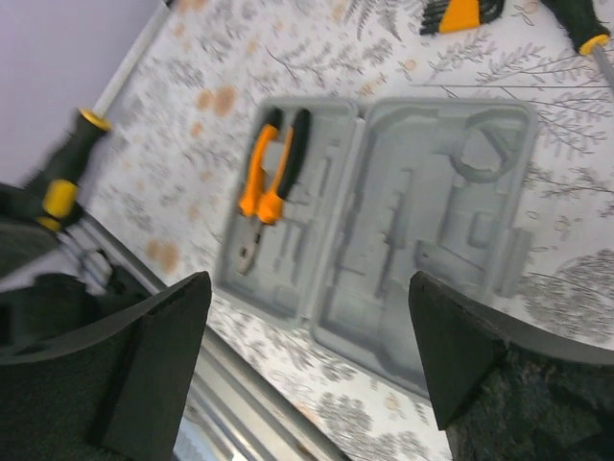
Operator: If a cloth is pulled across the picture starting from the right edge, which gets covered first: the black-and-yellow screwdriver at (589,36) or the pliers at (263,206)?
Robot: The black-and-yellow screwdriver
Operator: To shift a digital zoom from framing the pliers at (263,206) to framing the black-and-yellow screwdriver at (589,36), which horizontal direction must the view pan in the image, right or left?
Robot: Right
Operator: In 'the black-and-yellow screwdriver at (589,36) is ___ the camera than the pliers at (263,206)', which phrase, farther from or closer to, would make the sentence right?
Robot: Closer to
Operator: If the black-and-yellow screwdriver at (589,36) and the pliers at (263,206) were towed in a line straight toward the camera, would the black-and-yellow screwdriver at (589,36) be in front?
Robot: Yes
